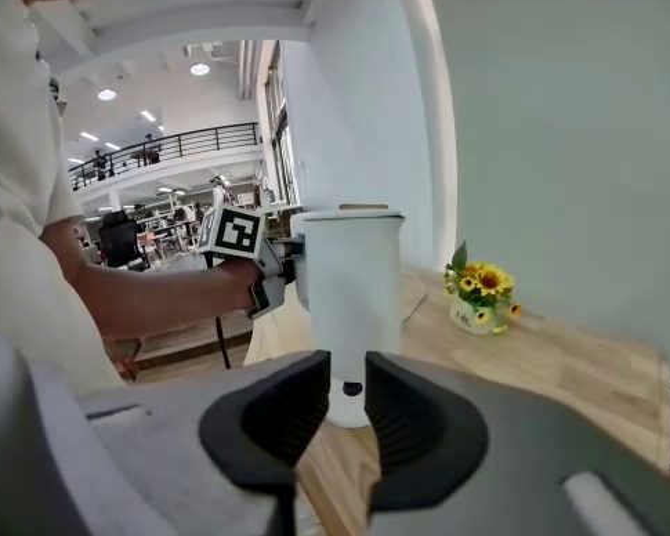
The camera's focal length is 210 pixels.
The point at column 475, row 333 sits 45.3 centimeters from the camera.
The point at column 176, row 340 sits 152.1 centimeters from the camera.
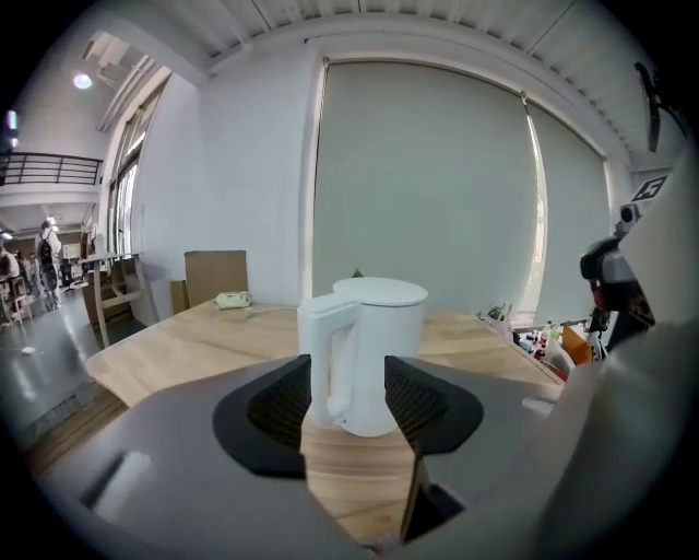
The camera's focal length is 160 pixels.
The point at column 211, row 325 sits 51.7 centimeters from the camera.
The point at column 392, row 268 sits 97.5 centimeters from the camera.
